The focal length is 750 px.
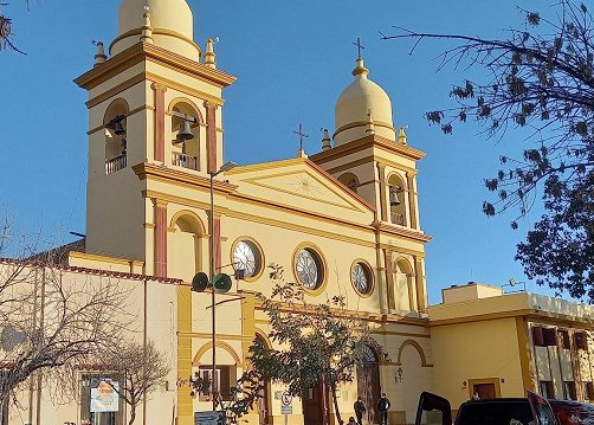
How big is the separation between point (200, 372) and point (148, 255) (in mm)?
4343

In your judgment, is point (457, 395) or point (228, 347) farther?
point (457, 395)

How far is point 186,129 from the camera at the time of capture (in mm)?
27118

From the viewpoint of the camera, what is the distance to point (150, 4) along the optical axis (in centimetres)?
2951

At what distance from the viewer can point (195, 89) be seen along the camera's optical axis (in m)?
29.3

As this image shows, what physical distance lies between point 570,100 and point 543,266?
11565 millimetres

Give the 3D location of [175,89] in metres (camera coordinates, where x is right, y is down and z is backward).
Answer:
(-4.60, -4.67, -28.50)

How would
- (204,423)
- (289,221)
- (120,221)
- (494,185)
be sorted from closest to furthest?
(494,185) < (204,423) < (120,221) < (289,221)

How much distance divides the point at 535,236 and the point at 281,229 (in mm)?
14985

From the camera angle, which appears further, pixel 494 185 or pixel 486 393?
pixel 486 393

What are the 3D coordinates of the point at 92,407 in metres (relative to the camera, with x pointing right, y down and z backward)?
(-5.56, 5.32, -20.16)

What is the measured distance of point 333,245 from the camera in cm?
3367

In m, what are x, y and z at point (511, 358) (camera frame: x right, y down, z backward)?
(10.14, 6.87, -35.14)

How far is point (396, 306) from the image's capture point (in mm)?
36028

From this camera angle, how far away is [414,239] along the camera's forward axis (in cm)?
3808

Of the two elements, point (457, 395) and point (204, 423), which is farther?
point (457, 395)

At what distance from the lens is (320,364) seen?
17.7m

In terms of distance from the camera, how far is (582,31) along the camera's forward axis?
8269mm

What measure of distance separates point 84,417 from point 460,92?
1589 cm

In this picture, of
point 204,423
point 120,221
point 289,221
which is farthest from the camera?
point 289,221

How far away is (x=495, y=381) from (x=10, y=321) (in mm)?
24446

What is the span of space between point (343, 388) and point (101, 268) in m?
12.8

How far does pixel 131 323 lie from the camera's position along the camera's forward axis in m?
22.3
